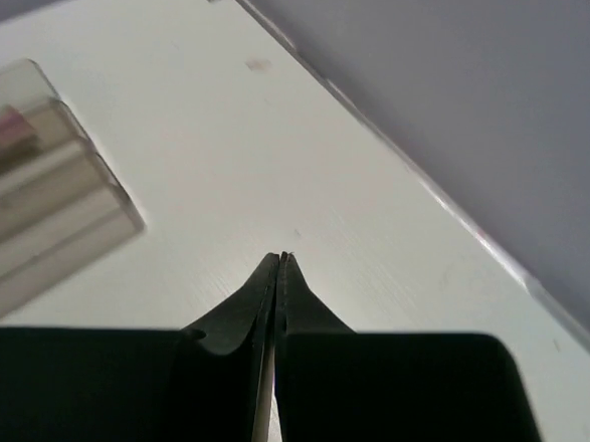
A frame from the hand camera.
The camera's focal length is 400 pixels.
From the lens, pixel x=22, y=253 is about 16.2 in away.
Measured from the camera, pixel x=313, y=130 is 20.4 in away.
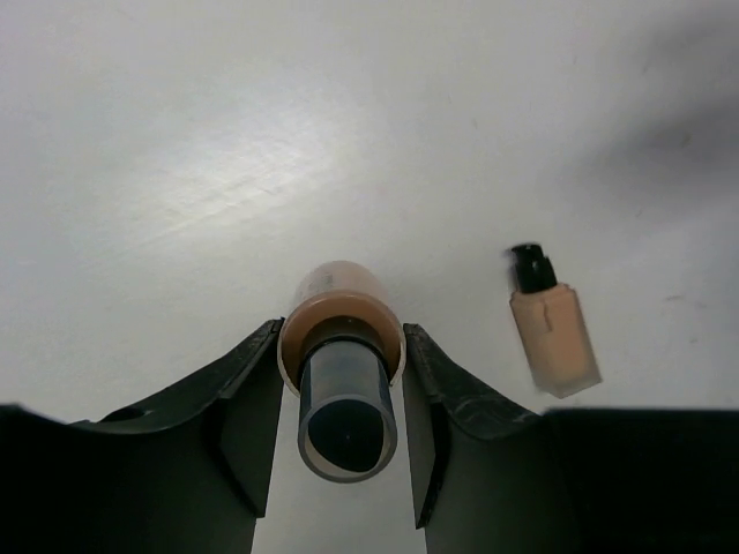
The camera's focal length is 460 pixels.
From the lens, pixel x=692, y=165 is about 12.5 in away.
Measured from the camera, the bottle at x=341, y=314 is 4.9 in away.
